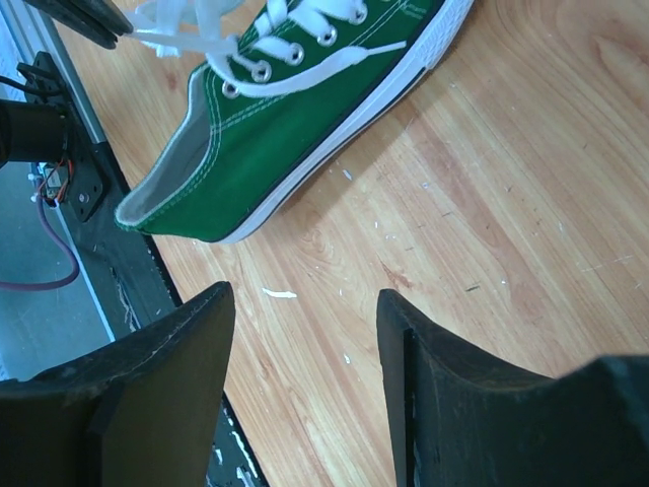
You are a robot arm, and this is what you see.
Between the point at (295, 406) and the point at (568, 164), the greater distance from the camera belongs to the point at (295, 406).
In the depth comparison of the point at (427, 300) and the point at (146, 265), the closer one is the point at (427, 300).
The z-distance from the camera to the point at (420, 73) is 23.2 cm.
Relative to the camera, the point at (492, 175) sits at a depth of 23.3 cm.
The image puts the point at (360, 342) at a depth of 29.3 cm.
